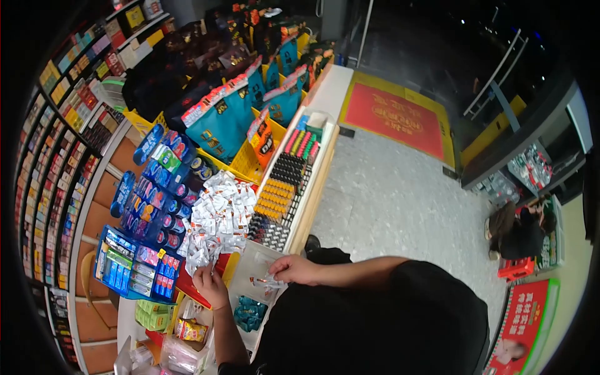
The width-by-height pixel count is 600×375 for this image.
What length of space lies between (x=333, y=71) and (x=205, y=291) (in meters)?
1.246

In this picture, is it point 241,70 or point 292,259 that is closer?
point 292,259

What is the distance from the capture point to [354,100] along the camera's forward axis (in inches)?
76.11

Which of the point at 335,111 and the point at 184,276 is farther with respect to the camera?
the point at 335,111

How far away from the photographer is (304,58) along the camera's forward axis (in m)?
0.727

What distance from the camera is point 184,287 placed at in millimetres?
467

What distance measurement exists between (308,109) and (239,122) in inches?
13.35

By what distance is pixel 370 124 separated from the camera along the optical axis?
1.846 m

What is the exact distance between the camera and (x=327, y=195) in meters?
1.567

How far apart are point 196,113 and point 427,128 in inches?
88.78

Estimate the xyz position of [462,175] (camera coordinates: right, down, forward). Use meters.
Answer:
(1.666, -0.214, 1.535)

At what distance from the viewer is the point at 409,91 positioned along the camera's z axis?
2003 millimetres

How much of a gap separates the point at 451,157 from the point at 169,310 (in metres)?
2.522

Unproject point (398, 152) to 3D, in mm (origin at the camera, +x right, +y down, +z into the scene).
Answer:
(913, -433, 1723)

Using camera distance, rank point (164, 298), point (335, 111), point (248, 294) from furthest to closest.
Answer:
1. point (335, 111)
2. point (248, 294)
3. point (164, 298)

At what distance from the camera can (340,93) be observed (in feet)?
3.028

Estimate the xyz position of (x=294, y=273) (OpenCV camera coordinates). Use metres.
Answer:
(-0.030, 0.189, 0.438)

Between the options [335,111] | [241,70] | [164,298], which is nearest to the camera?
[164,298]

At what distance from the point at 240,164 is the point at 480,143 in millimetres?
2489

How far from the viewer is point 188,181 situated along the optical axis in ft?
2.062

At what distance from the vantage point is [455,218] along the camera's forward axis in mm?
1460

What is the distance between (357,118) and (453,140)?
4.029 feet

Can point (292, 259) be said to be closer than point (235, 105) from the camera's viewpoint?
Yes
